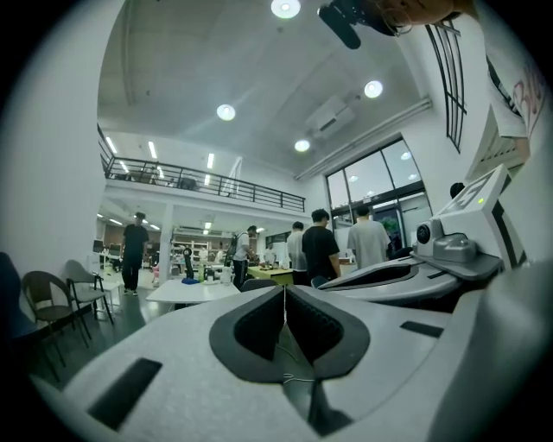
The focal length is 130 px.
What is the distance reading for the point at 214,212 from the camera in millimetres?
4150

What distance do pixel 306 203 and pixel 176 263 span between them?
5894 millimetres

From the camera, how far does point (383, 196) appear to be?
3715 mm

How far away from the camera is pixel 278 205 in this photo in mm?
5570

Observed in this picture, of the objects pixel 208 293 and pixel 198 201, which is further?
pixel 198 201

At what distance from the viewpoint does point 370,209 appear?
164.52 inches

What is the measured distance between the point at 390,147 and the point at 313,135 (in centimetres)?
302.1

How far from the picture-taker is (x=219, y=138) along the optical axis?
4386mm

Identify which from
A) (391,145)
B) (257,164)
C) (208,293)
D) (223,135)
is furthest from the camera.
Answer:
(257,164)

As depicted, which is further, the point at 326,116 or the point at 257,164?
the point at 257,164

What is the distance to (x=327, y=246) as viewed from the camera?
5.058 ft

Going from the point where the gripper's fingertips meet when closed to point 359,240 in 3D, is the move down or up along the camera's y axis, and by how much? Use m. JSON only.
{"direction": "down", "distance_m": 0.213}

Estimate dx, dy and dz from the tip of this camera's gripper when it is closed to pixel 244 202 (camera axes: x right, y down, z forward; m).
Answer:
(-1.262, -0.676, 4.258)

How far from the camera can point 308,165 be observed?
6.19 m

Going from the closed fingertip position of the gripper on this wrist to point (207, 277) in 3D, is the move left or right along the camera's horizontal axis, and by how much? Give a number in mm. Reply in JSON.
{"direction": "left", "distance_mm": 808}

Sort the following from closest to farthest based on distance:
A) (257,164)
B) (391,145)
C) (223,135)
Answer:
(391,145)
(223,135)
(257,164)

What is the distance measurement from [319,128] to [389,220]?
3817mm

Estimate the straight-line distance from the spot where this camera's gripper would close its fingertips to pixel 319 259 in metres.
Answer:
1.58

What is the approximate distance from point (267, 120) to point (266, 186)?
263.7 cm

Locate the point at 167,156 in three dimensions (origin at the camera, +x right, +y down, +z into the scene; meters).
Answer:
(-5.678, -3.182, 4.868)

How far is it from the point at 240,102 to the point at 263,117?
3.173 ft

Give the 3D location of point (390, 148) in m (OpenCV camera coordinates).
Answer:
(3.875, -2.573, 3.449)

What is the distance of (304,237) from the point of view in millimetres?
1827

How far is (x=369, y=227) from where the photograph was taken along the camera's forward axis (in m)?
1.54

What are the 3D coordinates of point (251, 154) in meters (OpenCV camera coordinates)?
(-1.311, -2.917, 5.357)

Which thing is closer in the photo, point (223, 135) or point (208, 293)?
point (208, 293)

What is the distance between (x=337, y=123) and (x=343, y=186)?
2.49 m
